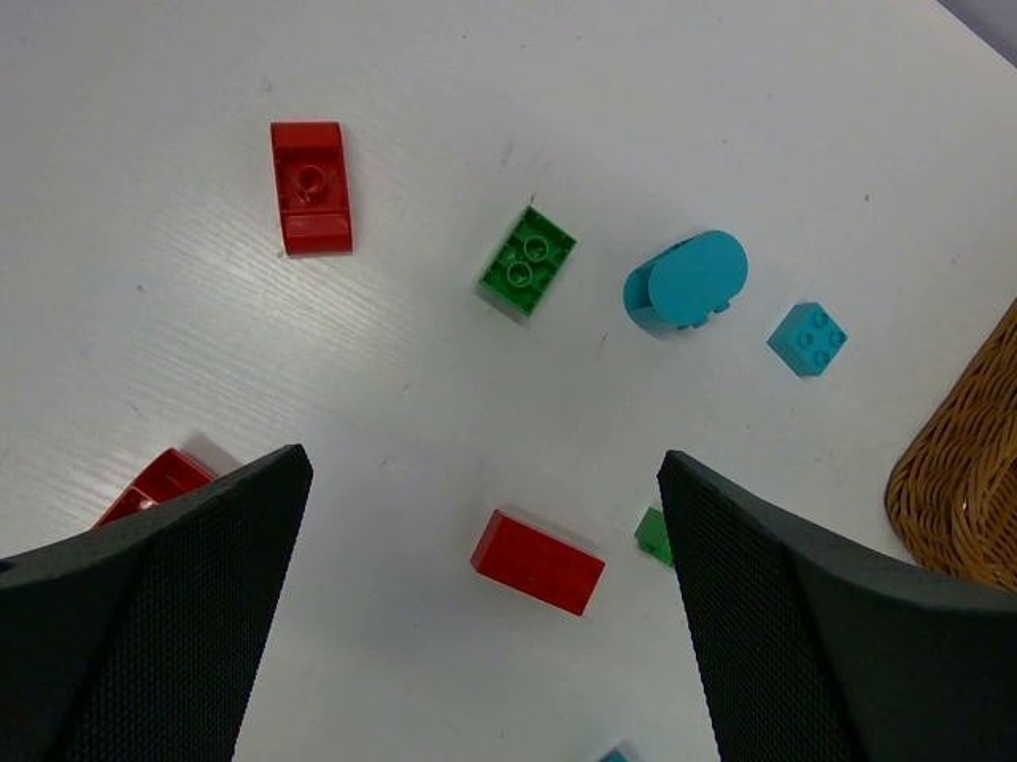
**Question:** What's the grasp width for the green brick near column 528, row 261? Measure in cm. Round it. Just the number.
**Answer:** 3

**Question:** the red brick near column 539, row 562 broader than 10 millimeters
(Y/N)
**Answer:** Y

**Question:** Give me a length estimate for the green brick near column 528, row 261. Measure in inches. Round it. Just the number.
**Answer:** 2

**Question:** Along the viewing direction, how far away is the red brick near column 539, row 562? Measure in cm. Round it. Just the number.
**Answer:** 32

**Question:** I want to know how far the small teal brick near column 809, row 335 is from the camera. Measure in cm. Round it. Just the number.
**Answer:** 36

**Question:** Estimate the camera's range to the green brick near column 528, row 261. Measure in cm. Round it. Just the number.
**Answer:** 31

